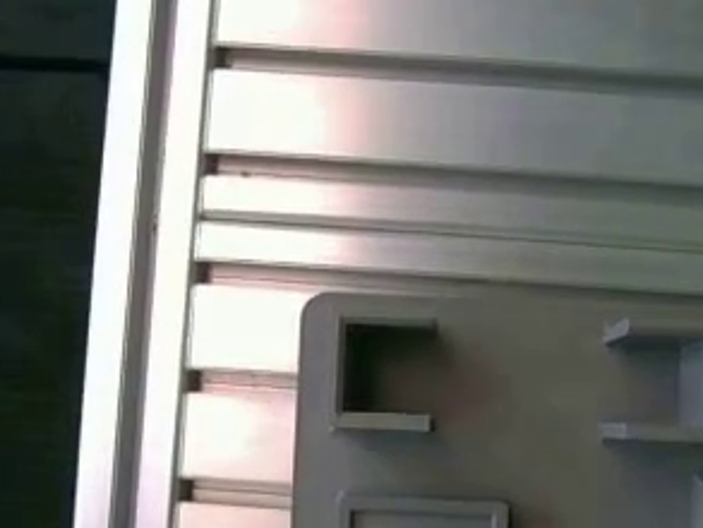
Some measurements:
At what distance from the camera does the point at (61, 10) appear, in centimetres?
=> 131.3 cm.
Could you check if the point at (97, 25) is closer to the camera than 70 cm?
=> No.
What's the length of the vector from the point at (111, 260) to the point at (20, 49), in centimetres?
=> 105.0 cm.
